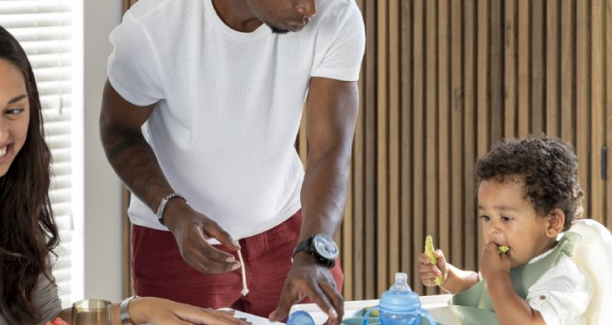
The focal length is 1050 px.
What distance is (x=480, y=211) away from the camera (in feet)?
9.37

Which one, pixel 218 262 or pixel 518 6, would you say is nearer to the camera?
pixel 218 262

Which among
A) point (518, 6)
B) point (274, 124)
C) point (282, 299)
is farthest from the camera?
point (518, 6)

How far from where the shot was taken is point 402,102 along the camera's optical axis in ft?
12.6

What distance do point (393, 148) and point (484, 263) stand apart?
1.21m

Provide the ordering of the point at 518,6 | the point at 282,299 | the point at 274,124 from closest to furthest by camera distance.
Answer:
1. the point at 282,299
2. the point at 274,124
3. the point at 518,6

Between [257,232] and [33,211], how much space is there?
2.07 ft

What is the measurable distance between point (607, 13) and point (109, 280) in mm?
2516

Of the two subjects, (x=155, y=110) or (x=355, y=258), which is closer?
(x=155, y=110)

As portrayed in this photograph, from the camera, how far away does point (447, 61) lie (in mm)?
3706

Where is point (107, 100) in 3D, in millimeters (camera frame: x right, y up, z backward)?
(-509, 159, -2660)

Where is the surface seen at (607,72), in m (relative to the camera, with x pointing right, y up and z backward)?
(0.94, 0.28, -3.36)

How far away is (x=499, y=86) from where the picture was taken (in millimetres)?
3596

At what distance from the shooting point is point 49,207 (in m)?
2.33

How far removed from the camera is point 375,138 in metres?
3.99

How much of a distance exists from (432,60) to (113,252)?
72.6 inches

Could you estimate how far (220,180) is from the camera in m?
2.62

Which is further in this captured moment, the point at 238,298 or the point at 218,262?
the point at 238,298

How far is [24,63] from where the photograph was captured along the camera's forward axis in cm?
217

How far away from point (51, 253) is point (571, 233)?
4.26 ft

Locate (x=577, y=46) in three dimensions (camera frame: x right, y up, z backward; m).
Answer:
(0.87, 0.37, -3.41)

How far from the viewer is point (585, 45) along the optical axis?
11.1ft

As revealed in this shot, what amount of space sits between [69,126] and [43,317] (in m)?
2.57
